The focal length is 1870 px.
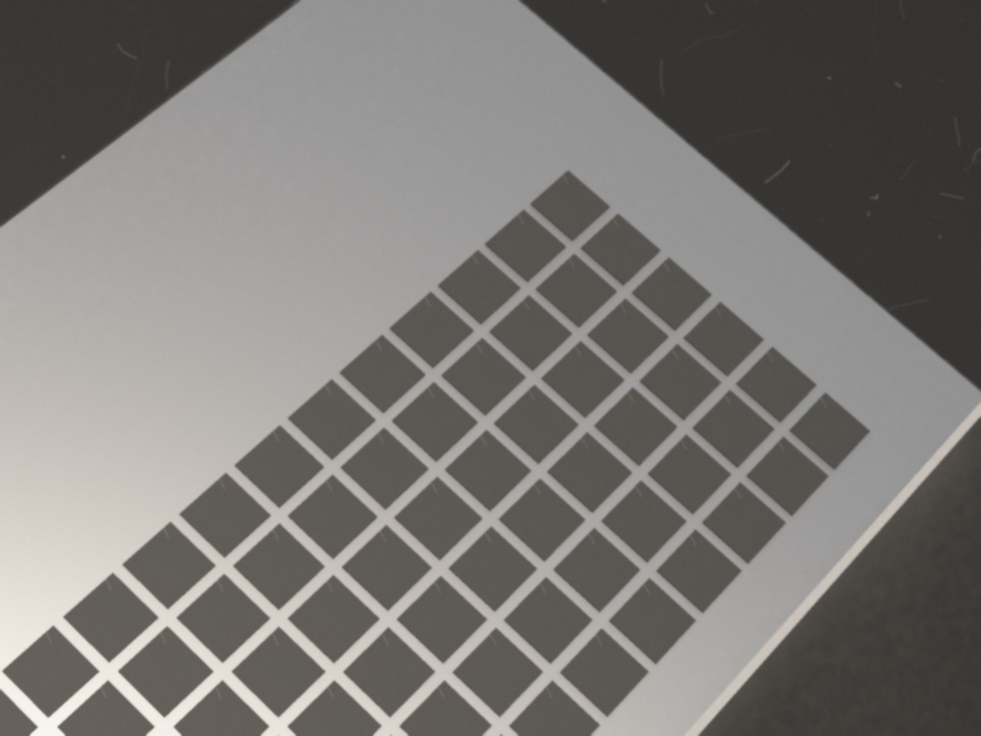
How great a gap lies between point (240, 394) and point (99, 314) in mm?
43

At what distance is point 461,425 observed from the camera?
48.6cm

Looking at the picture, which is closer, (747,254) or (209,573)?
(209,573)

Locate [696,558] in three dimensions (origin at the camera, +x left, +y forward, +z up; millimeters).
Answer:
(-53, 481, -49)

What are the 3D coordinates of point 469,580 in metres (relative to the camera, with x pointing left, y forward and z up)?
(0.005, 0.468, -0.053)

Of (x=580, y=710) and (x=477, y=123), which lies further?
(x=477, y=123)

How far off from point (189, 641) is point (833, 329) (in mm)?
197

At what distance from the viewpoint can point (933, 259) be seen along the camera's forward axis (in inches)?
21.58

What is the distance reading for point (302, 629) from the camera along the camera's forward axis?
0.46 meters

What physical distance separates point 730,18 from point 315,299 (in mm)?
169

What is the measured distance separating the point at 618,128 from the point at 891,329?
0.10 metres

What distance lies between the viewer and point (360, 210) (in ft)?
1.68

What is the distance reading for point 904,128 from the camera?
0.57 m

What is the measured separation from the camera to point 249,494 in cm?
47.0

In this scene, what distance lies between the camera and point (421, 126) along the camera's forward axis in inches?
20.70

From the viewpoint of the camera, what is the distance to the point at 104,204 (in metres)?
0.50

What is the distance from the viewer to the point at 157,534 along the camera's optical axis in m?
0.46

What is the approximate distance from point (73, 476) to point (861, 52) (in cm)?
27.6

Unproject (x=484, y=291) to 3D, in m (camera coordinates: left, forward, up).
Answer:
(0.002, 0.505, 0.021)

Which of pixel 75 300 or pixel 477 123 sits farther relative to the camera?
pixel 477 123

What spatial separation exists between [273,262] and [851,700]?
0.20m
